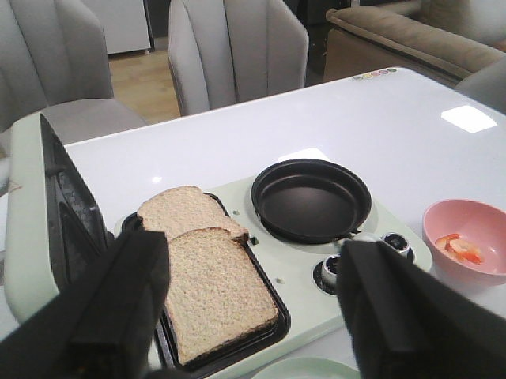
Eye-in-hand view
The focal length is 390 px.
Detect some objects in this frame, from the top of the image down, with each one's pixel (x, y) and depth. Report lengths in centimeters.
brown sofa: [447, 42], 140.6 cm
gray upholstered chair: [222, 53], 132.7 cm
gray upholstered chair: [54, 59], 147.0 cm
black frying pan: [304, 200], 55.9 cm
bread slice: [175, 212], 51.5 cm
pink bowl: [483, 224], 54.9 cm
orange food piece: [460, 249], 52.8 cm
bread slice: [217, 297], 41.3 cm

